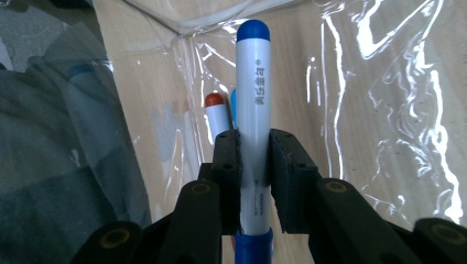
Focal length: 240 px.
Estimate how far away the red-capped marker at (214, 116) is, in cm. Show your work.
Actual size ≈ 1.3 cm
Endpoints: (208, 118), (225, 114)
Apparent size = √((225 - 208)² + (118 - 114)²) = 17 px
Depth = focal length × actual size / apparent size = 240 × 1.3 / 17 = 18.4 cm
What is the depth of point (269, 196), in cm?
10.7
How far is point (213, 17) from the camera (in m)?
0.179
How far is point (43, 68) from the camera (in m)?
0.273
